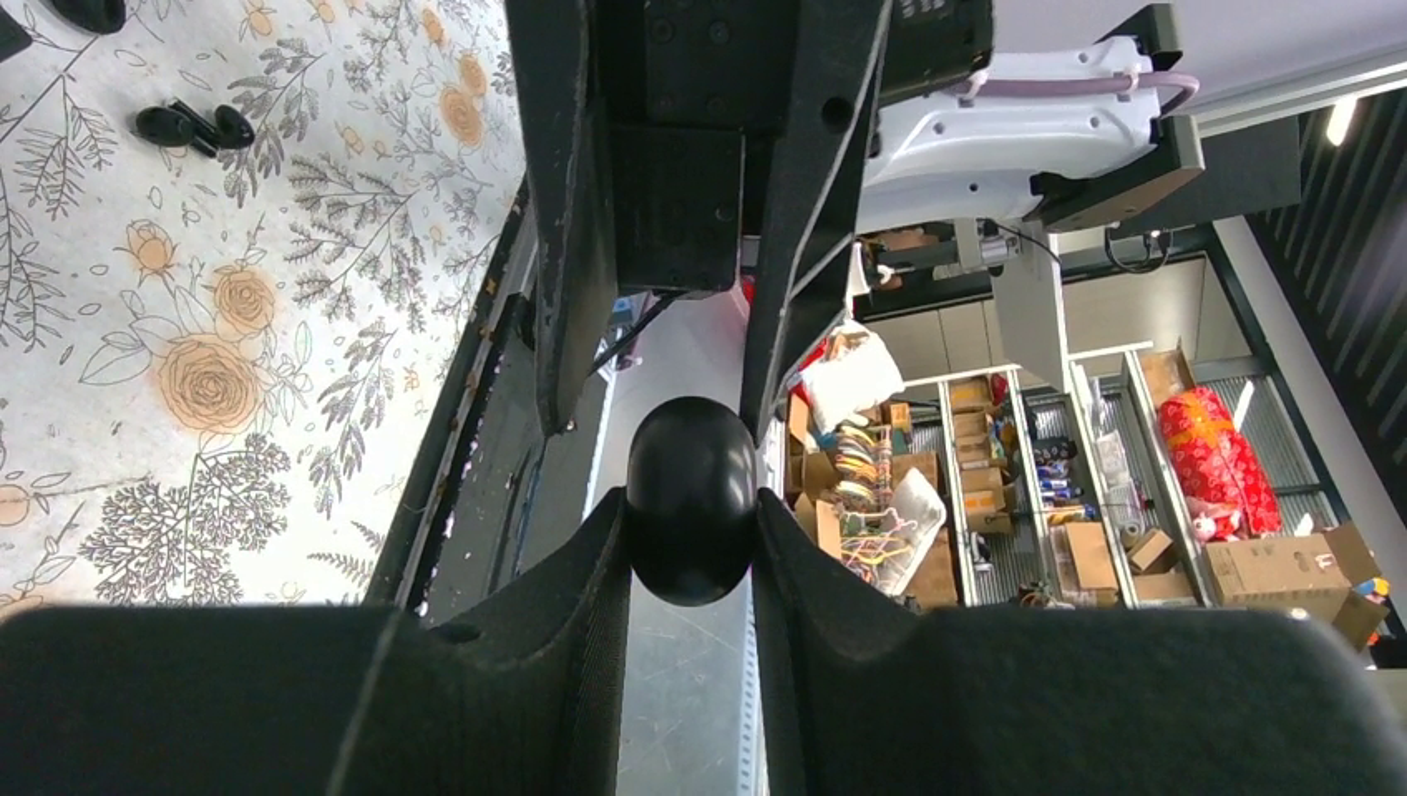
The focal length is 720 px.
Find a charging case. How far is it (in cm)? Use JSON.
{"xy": [692, 491], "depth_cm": 12.1}
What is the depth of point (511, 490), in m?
0.451
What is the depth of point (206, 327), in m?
0.286
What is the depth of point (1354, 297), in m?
3.540
